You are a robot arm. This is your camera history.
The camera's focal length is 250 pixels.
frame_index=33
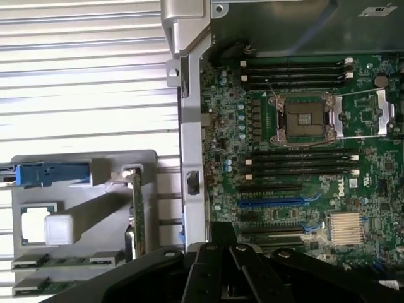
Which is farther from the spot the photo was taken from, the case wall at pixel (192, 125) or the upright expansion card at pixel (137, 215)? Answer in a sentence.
From the camera's viewpoint, the farther of the case wall at pixel (192, 125) and the upright expansion card at pixel (137, 215) is the upright expansion card.
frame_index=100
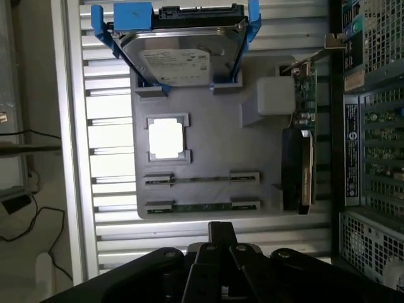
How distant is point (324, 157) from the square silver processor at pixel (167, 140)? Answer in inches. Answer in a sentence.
Point (324, 157) lies at a distance from the square silver processor at pixel (167, 140) of about 8.2 in.
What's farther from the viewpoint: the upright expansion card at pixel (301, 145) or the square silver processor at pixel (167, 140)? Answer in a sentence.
In terms of distance to the camera, between the upright expansion card at pixel (301, 145) and the square silver processor at pixel (167, 140) the larger belongs to the square silver processor.
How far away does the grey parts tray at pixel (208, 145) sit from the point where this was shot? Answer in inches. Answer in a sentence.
The grey parts tray at pixel (208, 145) lies at roughly 12.8 in from the camera.
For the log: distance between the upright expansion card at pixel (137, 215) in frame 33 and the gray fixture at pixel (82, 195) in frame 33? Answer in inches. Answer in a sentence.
The distance of the upright expansion card at pixel (137, 215) in frame 33 from the gray fixture at pixel (82, 195) in frame 33 is about 4.8 in.
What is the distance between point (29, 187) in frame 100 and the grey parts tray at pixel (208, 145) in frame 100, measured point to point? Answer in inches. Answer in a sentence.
The grey parts tray at pixel (208, 145) in frame 100 lies at a distance from point (29, 187) in frame 100 of about 45.0 in.
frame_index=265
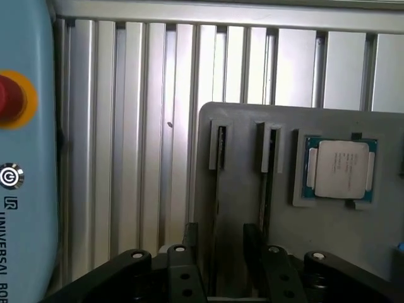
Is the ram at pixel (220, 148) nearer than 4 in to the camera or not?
no
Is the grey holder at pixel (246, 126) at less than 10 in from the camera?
yes
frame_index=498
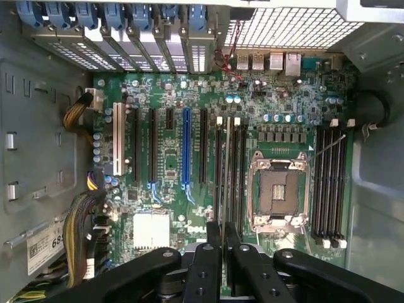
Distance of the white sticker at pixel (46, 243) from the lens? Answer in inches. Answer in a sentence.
Looking through the camera, the white sticker at pixel (46, 243) is about 9.1 in away.
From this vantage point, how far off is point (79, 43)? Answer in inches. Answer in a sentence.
The distance from the camera to point (79, 43) is 8.0 in.
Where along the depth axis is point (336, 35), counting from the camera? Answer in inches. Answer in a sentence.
Relative to the camera, point (336, 35) sits at a depth of 8.8 in.
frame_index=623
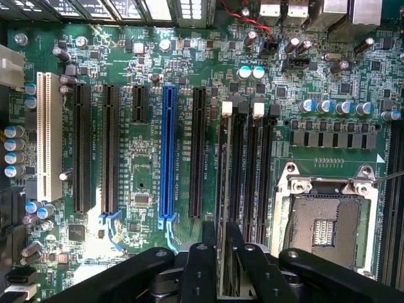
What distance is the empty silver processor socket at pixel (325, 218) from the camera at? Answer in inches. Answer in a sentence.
The estimated depth of the empty silver processor socket at pixel (325, 218) from the camera is 7.1 in.
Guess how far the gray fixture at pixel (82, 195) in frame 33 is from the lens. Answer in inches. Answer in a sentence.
Measured from the camera, the gray fixture at pixel (82, 195) in frame 33 is 14.5 in away.
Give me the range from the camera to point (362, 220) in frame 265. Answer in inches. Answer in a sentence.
Relative to the camera, point (362, 220) in frame 265 sits at a depth of 7.7 in.
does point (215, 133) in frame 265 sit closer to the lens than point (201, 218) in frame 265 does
yes
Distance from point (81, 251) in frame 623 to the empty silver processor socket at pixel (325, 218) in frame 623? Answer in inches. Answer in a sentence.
The distance from the empty silver processor socket at pixel (325, 218) in frame 623 to point (81, 251) in frame 623 is 7.1 in.
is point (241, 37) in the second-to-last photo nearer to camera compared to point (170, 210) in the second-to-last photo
yes
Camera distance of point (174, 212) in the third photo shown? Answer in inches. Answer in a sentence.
The distance between the lens and point (174, 212) in the third photo shown is 8.1 in.
